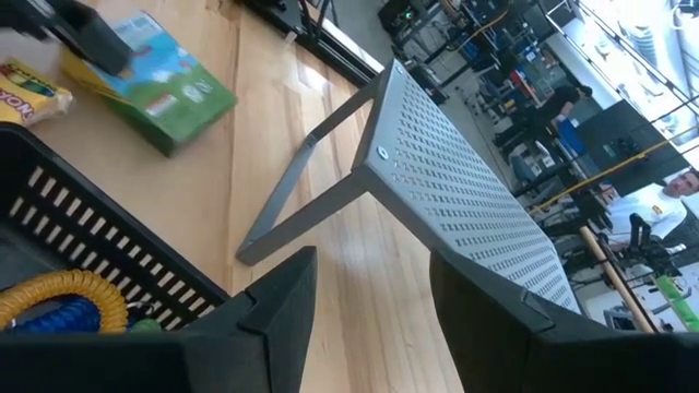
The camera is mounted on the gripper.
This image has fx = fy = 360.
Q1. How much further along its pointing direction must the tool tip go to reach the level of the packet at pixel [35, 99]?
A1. 0.11m

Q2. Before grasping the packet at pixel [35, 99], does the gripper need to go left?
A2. yep

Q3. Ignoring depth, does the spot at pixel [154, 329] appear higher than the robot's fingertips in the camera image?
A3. nope

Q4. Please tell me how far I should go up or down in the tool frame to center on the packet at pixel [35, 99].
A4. up: 0.04m

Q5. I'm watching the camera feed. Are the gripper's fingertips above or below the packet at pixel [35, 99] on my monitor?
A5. below

